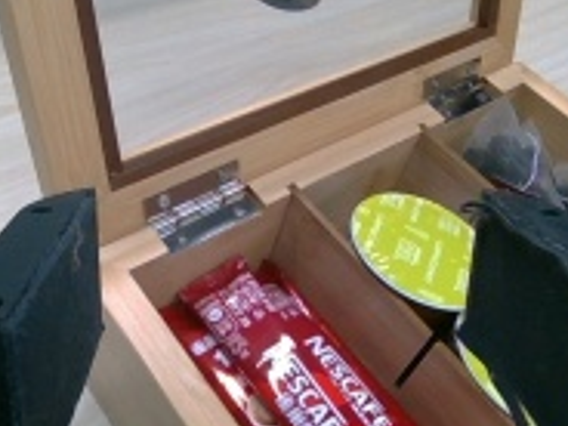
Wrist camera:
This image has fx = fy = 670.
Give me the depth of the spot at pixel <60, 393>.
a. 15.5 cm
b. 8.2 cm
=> b
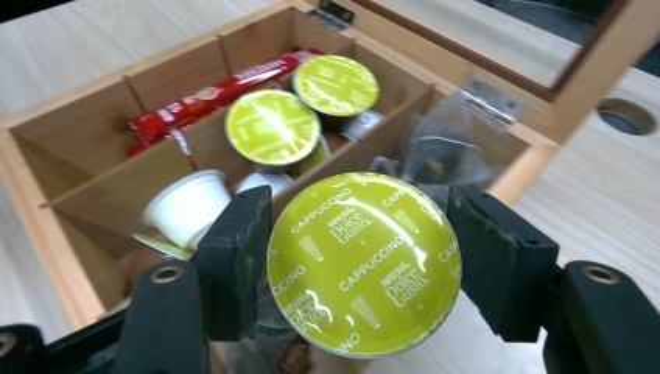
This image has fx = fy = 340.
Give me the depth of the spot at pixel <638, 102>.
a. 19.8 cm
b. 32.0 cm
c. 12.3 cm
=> b
